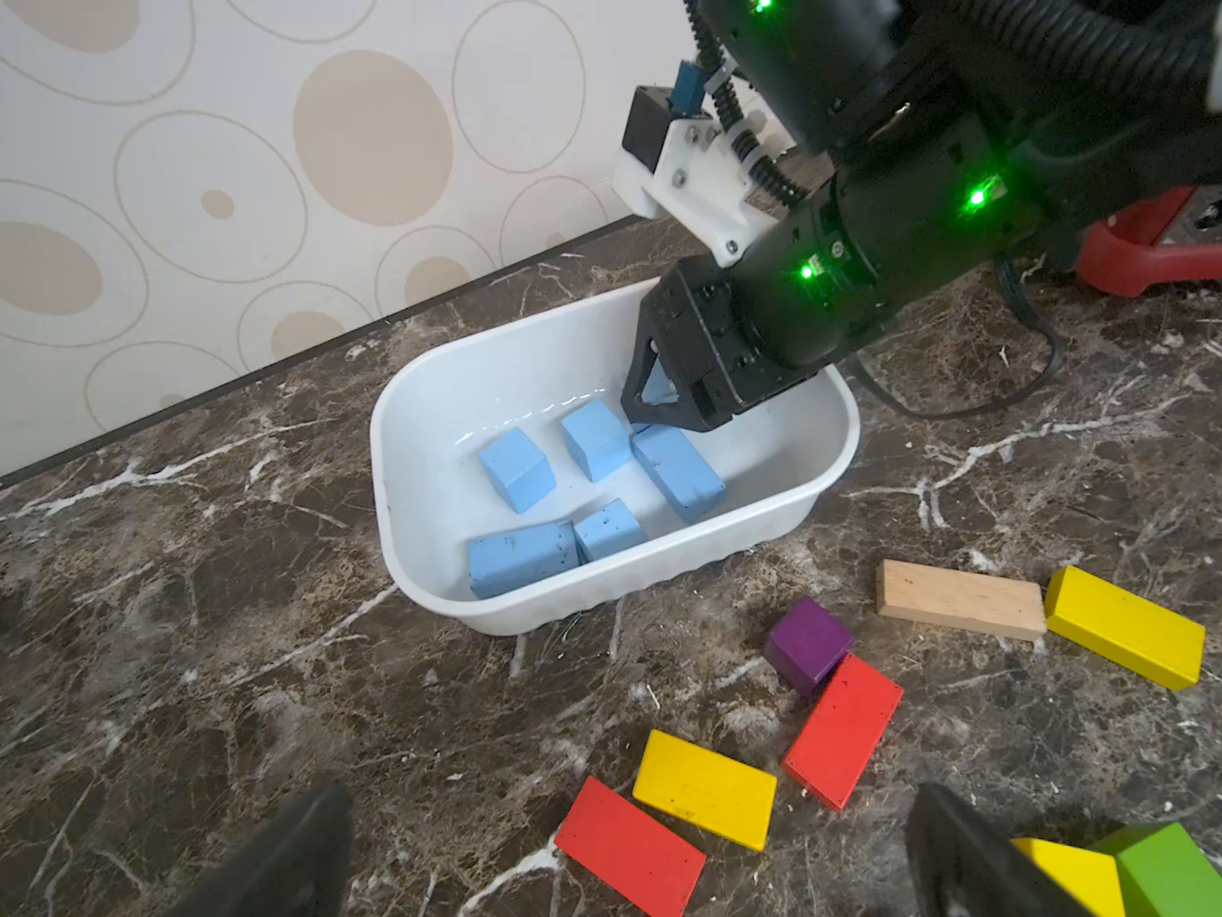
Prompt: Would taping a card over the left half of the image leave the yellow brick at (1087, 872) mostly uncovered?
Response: yes

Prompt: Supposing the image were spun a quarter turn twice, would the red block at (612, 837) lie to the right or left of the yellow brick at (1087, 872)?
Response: right

